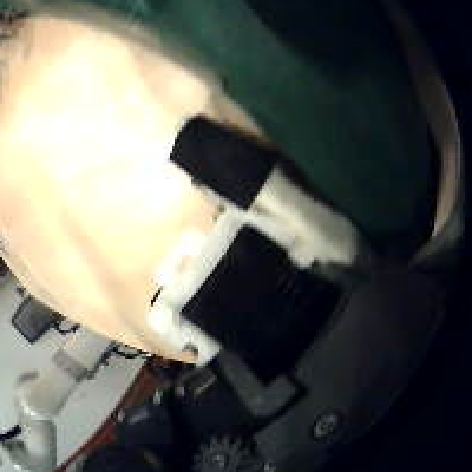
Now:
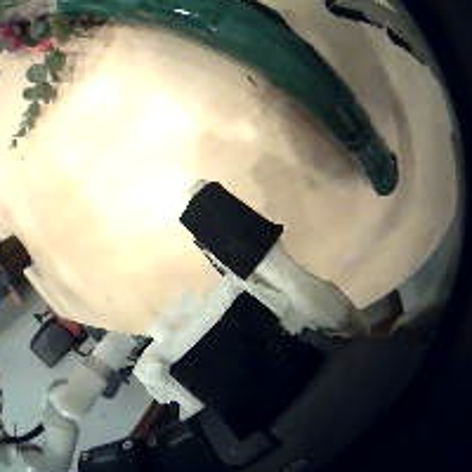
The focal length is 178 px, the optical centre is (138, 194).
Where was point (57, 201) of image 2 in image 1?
out of view
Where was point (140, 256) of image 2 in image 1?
[114, 257]
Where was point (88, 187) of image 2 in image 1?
[29, 126]
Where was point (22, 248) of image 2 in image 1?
out of view
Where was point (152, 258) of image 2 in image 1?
[134, 265]
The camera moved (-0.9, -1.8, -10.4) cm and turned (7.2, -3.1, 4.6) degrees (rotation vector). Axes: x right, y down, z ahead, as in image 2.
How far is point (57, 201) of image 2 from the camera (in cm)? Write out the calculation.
Same point in image 1: out of view, so can't triangulate
Depth by eye ≈ 26.9 cm
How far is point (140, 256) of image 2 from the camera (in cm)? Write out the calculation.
Same point in image 1: (114, 257)
Lens distortion: small
With the camera's turn undone = (114, 257) rotated by (-7.2, 3.1, -4.6) degrees = (129, 285)
Disparity in y = 285 - 256 = 29 px
Pixels from centre = 285 - 194 = 91 px
Depth = (focal length * move down - pixels from centre * move ahead) / disparity = (178 * (-1.8) - 91 * (-10.4)) / 29 = (-320.4 - (-946.4)) / 29 = 626 / 29 = 21.6 cm
